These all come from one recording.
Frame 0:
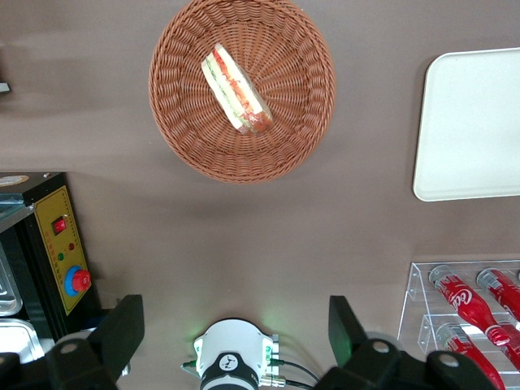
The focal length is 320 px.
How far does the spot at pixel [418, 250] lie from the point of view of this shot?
Approximately 667 mm.
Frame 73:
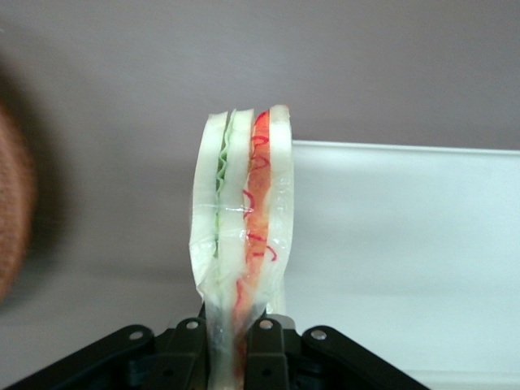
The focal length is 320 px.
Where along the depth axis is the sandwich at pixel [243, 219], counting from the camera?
Its depth is about 135 mm.
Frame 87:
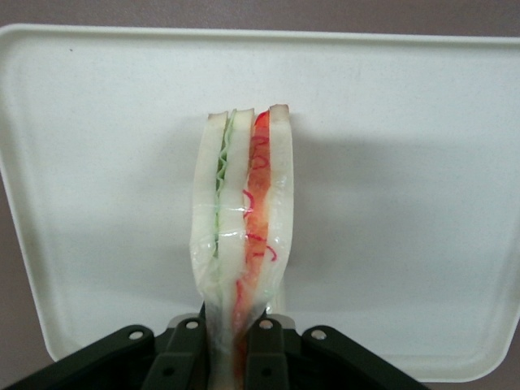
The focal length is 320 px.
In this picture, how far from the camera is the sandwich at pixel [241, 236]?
I'd estimate 140 mm.
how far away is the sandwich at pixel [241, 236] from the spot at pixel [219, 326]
About 38 mm, straight-line.
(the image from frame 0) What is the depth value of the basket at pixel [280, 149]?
It's roughly 561 mm from the lens.
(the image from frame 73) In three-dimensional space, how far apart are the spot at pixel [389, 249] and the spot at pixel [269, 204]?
The distance is about 215 mm.
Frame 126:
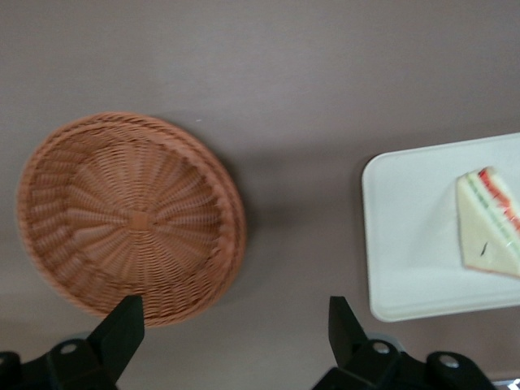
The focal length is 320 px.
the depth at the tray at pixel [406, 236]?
459 mm from the camera.
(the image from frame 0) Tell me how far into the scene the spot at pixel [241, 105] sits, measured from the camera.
About 438 mm from the camera.
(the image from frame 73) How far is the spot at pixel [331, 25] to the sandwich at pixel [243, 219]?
208 mm
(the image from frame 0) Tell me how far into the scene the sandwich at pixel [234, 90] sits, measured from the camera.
The sandwich at pixel [234, 90] sits about 449 mm away.
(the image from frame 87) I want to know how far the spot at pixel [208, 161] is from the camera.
About 160 mm.
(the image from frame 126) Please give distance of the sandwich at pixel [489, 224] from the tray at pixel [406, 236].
Close to 117 mm.
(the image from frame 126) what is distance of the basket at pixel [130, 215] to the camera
It's about 441 mm away.
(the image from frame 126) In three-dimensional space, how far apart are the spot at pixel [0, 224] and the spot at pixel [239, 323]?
About 386 mm, straight-line.
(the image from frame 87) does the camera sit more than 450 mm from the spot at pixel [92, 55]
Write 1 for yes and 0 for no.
0
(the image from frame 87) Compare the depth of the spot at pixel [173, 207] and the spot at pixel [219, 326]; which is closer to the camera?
The spot at pixel [219, 326], I think.
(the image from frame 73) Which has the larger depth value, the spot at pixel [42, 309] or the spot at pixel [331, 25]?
I'd go with the spot at pixel [42, 309].
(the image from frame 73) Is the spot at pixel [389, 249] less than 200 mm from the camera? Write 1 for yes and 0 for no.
0
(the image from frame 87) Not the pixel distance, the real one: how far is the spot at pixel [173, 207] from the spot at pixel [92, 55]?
Around 109 mm, point to point.
